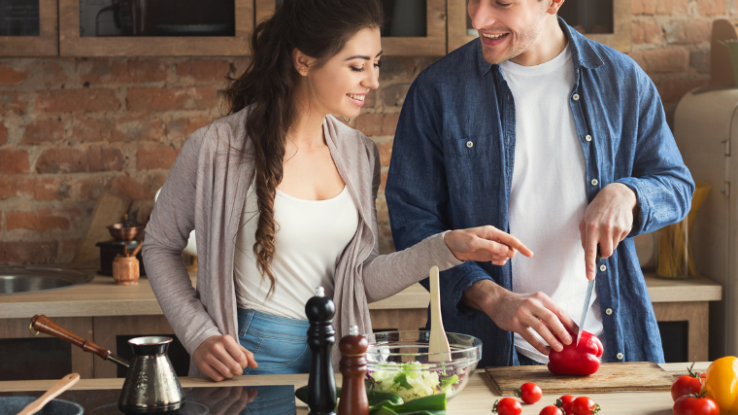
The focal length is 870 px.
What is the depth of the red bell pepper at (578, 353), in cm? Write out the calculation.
Edges: (549, 353), (602, 353)
True size: about 9.4 cm
Size in pixels = 602 - 549 = 53 px
Depth = focal length * true size / size in pixels = 870 * 9.4 / 53 = 154.3 cm
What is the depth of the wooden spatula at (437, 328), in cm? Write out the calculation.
Edges: (438, 267), (437, 361)
True size: about 15.7 cm
Size in pixels = sqrt((438 - 437)^2 + (361 - 267)^2) = 94 px
Depth = focal length * true size / size in pixels = 870 * 15.7 / 94 = 145.3 cm
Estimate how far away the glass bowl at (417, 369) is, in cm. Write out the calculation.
Edges: (366, 356), (481, 356)
True size: about 18.9 cm
Size in pixels = 481 - 366 = 115 px
Depth = focal length * true size / size in pixels = 870 * 18.9 / 115 = 143.0 cm
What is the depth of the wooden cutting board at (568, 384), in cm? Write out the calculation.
Edges: (493, 381), (673, 375)
True size: about 31.8 cm
Size in pixels = sqrt((673 - 493)^2 + (381 - 375)^2) = 180 px
Depth = focal length * true size / size in pixels = 870 * 31.8 / 180 = 153.7 cm
